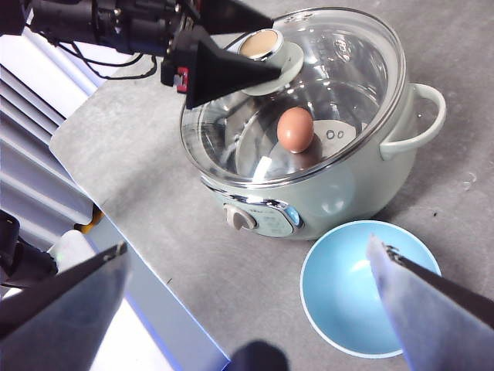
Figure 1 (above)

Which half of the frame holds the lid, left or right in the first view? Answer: right
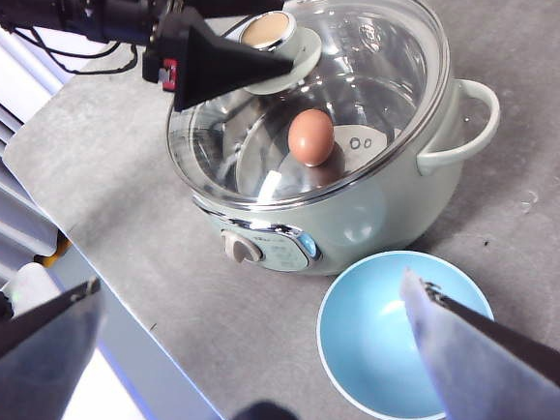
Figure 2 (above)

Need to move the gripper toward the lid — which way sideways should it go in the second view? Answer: right
